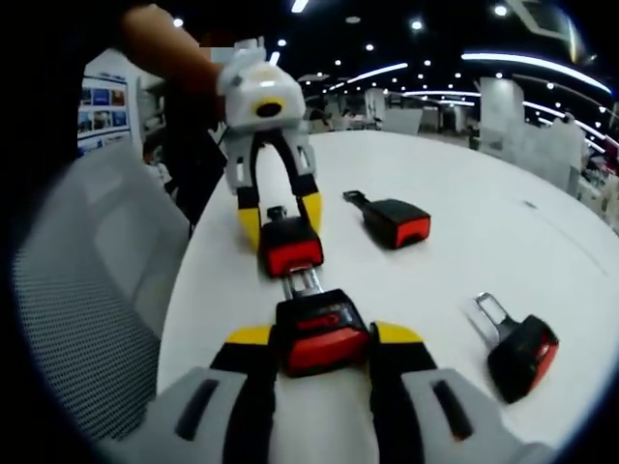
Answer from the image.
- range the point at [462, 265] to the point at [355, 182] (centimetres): 26.4
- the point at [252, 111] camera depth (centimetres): 14.7
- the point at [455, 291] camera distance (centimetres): 13.5
